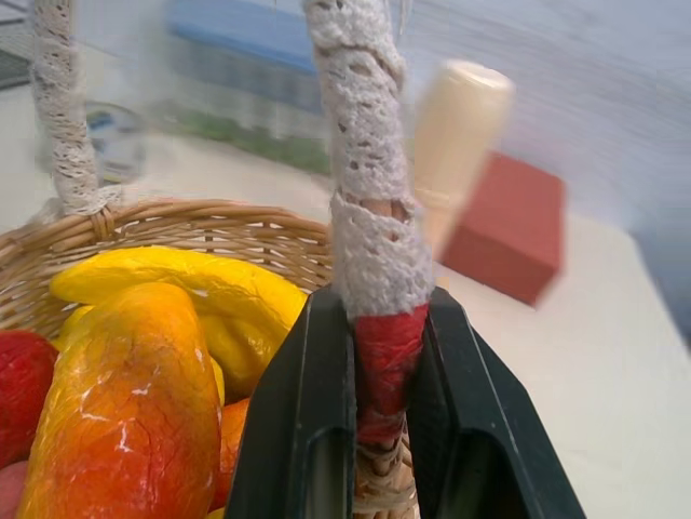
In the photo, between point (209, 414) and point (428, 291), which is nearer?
point (428, 291)

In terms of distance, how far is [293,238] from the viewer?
24.1 cm

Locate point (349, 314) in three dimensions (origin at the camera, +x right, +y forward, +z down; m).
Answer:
(0.002, 0.070, 0.009)

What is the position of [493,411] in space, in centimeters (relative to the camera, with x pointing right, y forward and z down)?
(2.2, 6.0, 2.2)

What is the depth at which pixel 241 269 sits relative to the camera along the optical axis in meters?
0.200

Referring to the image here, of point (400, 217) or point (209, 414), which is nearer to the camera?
point (400, 217)

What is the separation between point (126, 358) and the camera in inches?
5.55

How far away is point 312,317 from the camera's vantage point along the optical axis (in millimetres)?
69

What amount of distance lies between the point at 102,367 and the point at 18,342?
0.063 meters

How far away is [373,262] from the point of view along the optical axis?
0.066 metres

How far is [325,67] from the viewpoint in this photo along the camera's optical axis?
6.5 cm

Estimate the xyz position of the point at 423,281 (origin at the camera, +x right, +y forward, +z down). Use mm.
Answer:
(14, 69, 4)

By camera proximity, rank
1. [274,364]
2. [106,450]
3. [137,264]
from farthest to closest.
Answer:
[137,264], [106,450], [274,364]

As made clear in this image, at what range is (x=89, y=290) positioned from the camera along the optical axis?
19.3 cm

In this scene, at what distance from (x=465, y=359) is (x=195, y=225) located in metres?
0.193

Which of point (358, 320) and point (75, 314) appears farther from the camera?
point (75, 314)

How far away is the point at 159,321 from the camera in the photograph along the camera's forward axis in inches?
6.24

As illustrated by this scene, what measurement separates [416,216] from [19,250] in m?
0.200

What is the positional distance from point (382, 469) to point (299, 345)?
44 millimetres

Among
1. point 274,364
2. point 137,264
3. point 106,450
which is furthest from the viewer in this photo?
point 137,264

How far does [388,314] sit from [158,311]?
0.401 ft

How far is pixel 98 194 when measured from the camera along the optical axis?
207 mm

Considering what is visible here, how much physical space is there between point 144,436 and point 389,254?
106 mm
